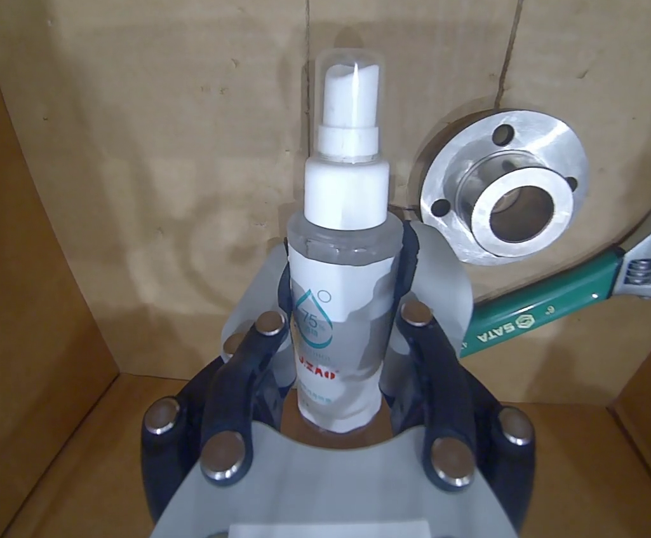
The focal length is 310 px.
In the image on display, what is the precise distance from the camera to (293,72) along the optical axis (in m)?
0.09

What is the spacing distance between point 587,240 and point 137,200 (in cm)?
17.9

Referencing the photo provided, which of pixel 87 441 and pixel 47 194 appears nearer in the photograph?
pixel 47 194

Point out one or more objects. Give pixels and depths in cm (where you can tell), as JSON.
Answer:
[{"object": "clear spray bottle", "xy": [343, 242]}, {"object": "round metal flange", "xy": [504, 187], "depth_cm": 8.9}, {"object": "green-handled adjustable wrench", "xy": [585, 289], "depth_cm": 11.3}]

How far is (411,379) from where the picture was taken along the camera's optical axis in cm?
7.9

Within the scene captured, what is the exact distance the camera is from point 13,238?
0.12 m

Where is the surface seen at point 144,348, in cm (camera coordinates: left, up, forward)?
(9.5, -4.1, 16.5)

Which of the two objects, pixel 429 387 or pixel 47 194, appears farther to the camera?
pixel 47 194

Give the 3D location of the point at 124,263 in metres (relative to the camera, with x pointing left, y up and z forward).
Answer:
(0.090, 0.002, 0.138)

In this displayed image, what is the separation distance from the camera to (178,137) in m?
0.11

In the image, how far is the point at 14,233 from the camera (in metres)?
0.12

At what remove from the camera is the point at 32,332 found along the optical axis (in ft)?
0.43

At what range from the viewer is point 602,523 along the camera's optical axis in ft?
0.39

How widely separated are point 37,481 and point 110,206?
0.394 feet

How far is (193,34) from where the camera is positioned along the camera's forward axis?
0.295ft

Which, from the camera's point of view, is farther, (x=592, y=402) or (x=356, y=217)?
(x=592, y=402)

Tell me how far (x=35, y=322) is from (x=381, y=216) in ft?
0.49

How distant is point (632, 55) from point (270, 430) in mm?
145
